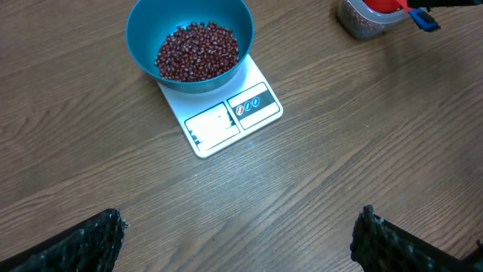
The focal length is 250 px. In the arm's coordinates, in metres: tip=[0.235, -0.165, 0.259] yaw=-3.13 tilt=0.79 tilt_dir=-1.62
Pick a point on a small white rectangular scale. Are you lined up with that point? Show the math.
Small white rectangular scale: at (220, 114)
Where the gripper would land if lowered vertically: (230, 220)
Gap right in the image: about -0.019 m
Gap up in the image: about 0.153 m
Image right, in the arm's axes = (cos(yaw), sin(yaw)) = (cos(-3.13), sin(-3.13)) = (-1.000, -0.012)
Image up, in the arm's axes = (-sin(yaw), cos(yaw)) = (0.012, -1.000)
Move = gap right * image right + gap up * image up = -0.019 * (-1.000, -0.012) + 0.153 * (0.012, -1.000) = (0.021, -0.153) m
Goal = tip + move = (0.235, -0.165) + (0.021, -0.153) = (0.256, -0.318) m
Distance to move = sqrt(0.021^2 + (-0.153)^2) = 0.154 m
Lined up (within 0.02 m)? 0.154 >= 0.02, so no
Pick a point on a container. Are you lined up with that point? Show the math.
Container: at (364, 22)
Where the gripper would land if lowered vertically: (230, 220)
Gap right in the image: about 0.212 m
Gap up in the image: about 0.309 m
Image right, in the arm's axes = (cos(yaw), sin(yaw)) = (cos(-3.13), sin(-3.13)) = (-1.000, -0.012)
Image up, in the arm's axes = (-sin(yaw), cos(yaw)) = (0.012, -1.000)
Move = gap right * image right + gap up * image up = 0.212 * (-1.000, -0.012) + 0.309 * (0.012, -1.000) = (-0.208, -0.312) m
Goal = tip + move = (0.235, -0.165) + (-0.208, -0.312) = (0.027, -0.477) m
Distance to move = sqrt((-0.208)^2 + (-0.312)^2) = 0.375 m
Lined up (within 0.02 m)? 0.375 >= 0.02, so no
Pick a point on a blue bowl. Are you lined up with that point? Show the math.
Blue bowl: at (156, 15)
Where the gripper would land if lowered vertically: (230, 220)
Gap right in the image: about -0.116 m
Gap up in the image: about 0.283 m
Image right, in the arm's axes = (cos(yaw), sin(yaw)) = (cos(-3.13), sin(-3.13)) = (-1.000, -0.012)
Image up, in the arm's axes = (-sin(yaw), cos(yaw)) = (0.012, -1.000)
Move = gap right * image right + gap up * image up = -0.116 * (-1.000, -0.012) + 0.283 * (0.012, -1.000) = (0.119, -0.282) m
Goal = tip + move = (0.235, -0.165) + (0.119, -0.282) = (0.354, -0.447) m
Distance to move = sqrt(0.119^2 + (-0.282)^2) = 0.306 m
Lined up (within 0.02 m)? 0.306 >= 0.02, so no
